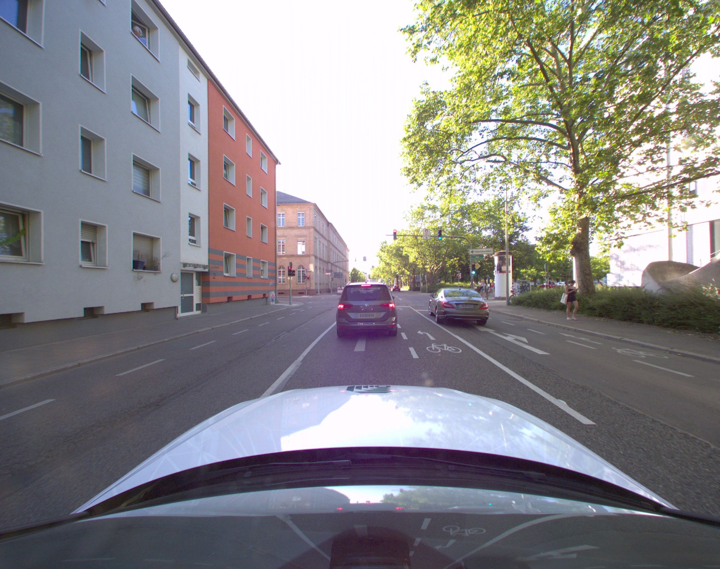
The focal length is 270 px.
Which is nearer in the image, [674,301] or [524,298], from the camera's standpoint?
[674,301]

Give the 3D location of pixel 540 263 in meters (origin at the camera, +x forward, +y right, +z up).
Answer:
(47.63, 31.09, 3.36)

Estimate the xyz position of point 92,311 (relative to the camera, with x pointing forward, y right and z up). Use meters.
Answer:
(8.34, -8.45, -0.86)

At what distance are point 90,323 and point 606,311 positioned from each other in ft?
58.5

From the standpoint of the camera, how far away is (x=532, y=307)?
49.7ft

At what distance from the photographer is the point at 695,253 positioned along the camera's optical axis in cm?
1839

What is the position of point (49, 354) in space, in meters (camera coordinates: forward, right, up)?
(6.14, -7.20, -1.61)

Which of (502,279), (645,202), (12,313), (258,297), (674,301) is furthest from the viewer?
(502,279)

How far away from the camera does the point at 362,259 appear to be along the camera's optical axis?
4347cm

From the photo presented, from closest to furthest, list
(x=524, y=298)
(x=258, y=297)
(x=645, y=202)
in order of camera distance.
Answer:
(x=645, y=202), (x=524, y=298), (x=258, y=297)

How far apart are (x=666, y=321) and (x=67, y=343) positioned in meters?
17.1

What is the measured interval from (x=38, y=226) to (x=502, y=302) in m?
23.6

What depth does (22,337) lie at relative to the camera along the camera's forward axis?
6.59m

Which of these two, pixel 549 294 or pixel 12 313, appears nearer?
pixel 12 313

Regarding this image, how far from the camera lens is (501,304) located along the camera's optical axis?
18.1 meters

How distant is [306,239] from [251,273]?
22284 millimetres

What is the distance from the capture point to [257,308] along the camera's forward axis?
18.0m

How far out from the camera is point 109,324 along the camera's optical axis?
8.77 m

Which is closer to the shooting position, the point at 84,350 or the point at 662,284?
the point at 84,350

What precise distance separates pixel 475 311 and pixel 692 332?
18.5ft

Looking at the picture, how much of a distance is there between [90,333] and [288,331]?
5.80 m

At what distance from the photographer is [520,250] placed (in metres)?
41.7

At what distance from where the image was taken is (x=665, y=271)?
975 centimetres
